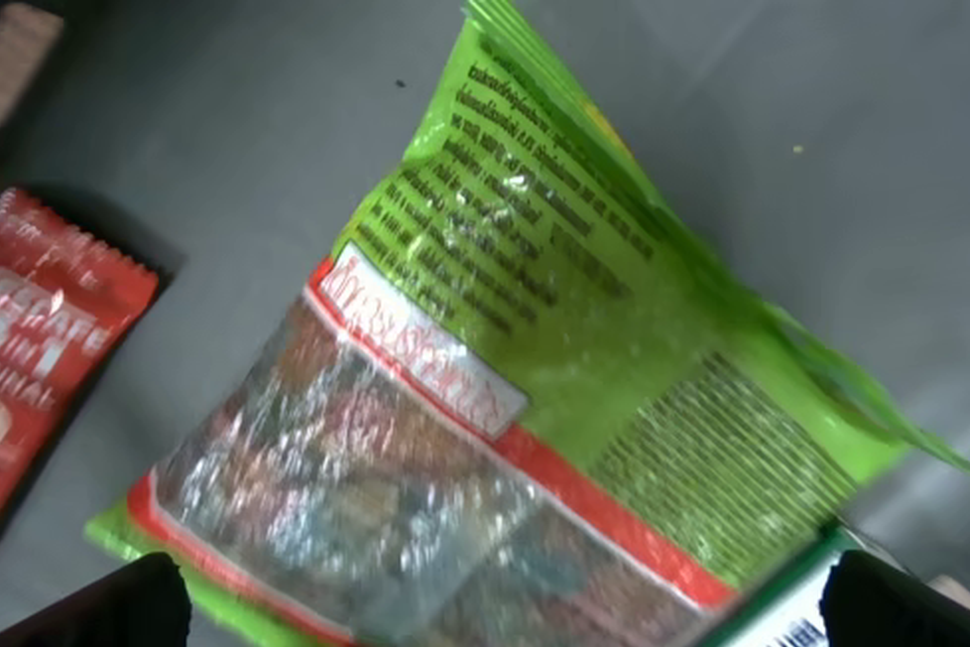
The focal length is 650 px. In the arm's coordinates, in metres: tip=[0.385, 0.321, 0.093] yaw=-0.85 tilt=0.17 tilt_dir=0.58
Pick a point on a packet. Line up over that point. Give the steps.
Packet: at (536, 437)
Going straight down, the gripper lands at: (499, 454)
Gap right in the image ~ 0.008 m
Gap up in the image ~ 0.004 m
Image right, in the arm's axes = (cos(yaw), sin(yaw)) = (cos(-0.85), sin(-0.85)) = (0.660, -0.751)
Image up, in the arm's axes = (-sin(yaw), cos(yaw)) = (0.751, 0.660)
Move = gap right * image right + gap up * image up = 0.008 * (0.660, -0.751) + 0.004 * (0.751, 0.660) = (0.008, -0.003) m
Target = tip + move = (0.385, 0.321) + (0.008, -0.003) = (0.393, 0.318) m
Length of the move = sqrt(0.008**2 + (-0.003)**2) = 0.009 m
Lined up before moving (within 0.02 m)? 0.009 < 0.02, so yes
